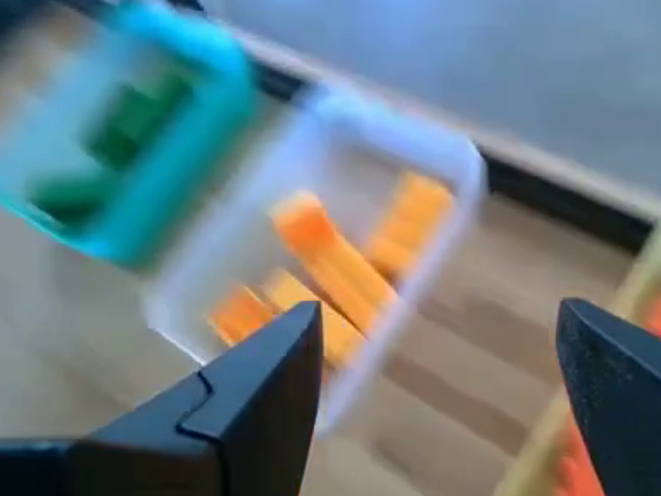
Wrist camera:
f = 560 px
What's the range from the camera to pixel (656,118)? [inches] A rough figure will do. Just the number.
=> 50
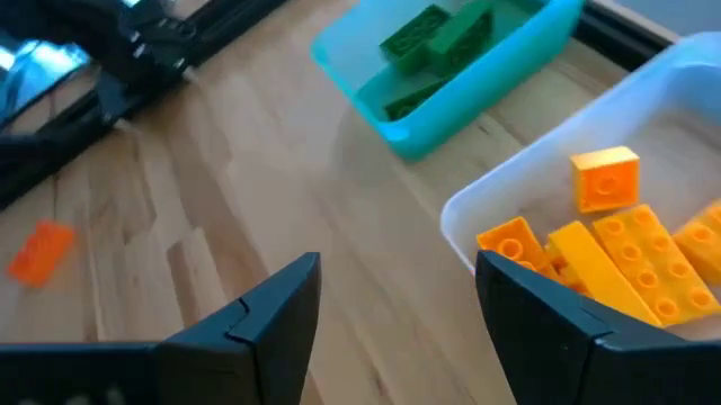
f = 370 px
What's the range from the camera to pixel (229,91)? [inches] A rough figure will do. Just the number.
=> 17
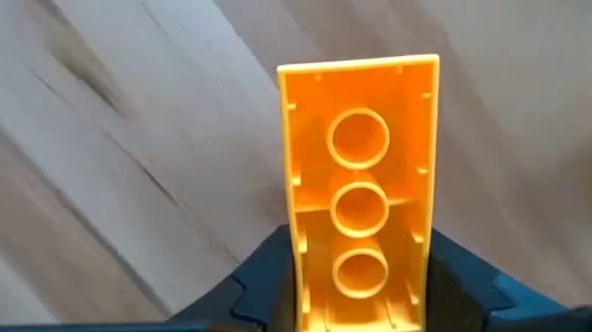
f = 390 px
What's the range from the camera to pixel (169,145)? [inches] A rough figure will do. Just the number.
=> 6
